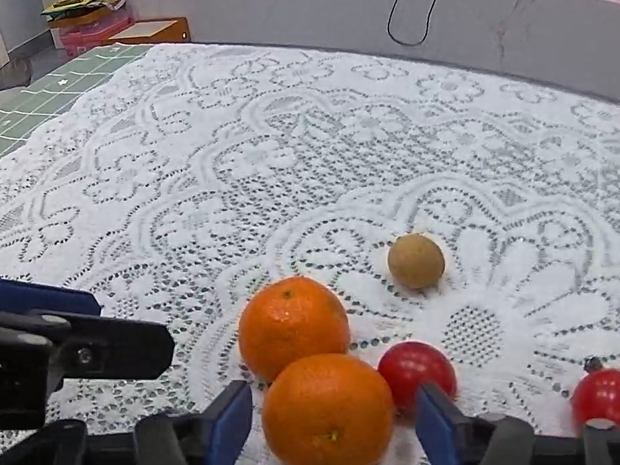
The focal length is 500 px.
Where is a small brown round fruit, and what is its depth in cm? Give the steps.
Pixel: (414, 259)
Endpoints: (386, 263), (445, 263)
Size in pixels = 445 - 386 = 59 px
Physical size: about 2.9 cm
Distance from the camera = focal length * physical size / size in pixels = 500 * 2.9 / 59 = 24.6 cm
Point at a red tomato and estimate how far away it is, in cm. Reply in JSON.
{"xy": [417, 368], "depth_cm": 18.4}
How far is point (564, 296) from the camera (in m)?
0.237
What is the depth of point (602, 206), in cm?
28.5
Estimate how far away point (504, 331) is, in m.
0.225
